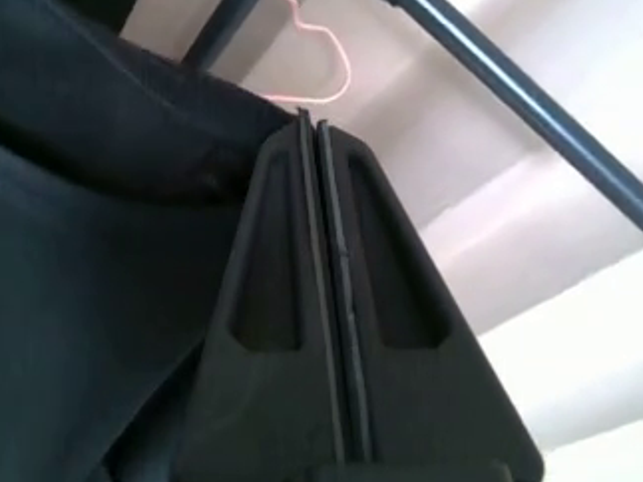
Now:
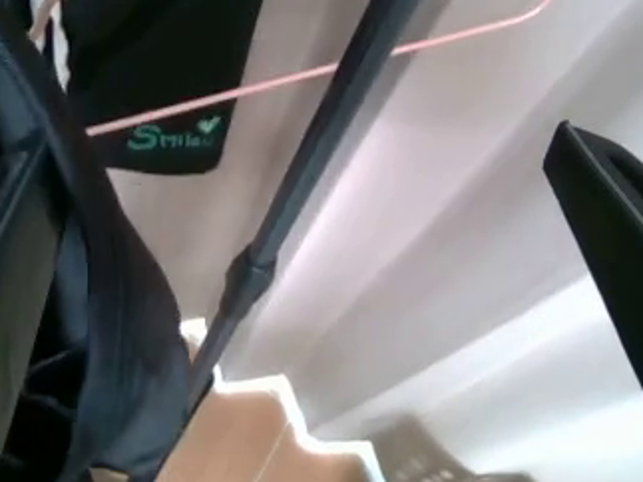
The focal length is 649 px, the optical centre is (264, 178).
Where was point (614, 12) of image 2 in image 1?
[378, 86]
